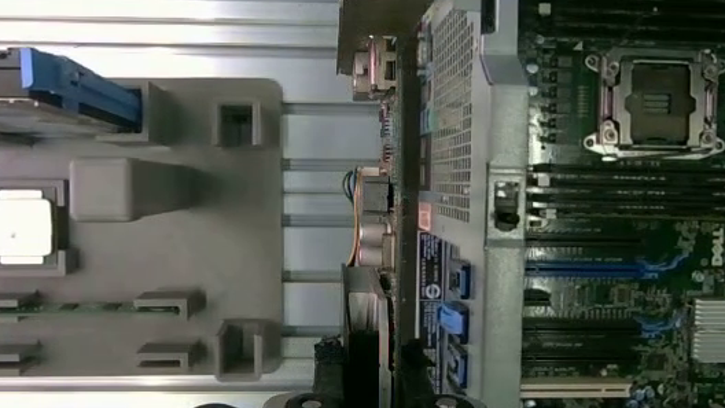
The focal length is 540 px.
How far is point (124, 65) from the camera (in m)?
0.378
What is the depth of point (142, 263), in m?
0.377
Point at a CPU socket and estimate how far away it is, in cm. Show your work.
Location: (658, 94)
Edges: (599, 103), (716, 105)
Apparent span = sqrt((716 - 599)**2 + (105 - 103)**2) = 117 px
Actual span ~ 8.4 cm
Depth = focal length * actual span / apparent span = 540 * 8.4 / 117 = 38.8 cm
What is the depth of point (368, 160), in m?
0.386
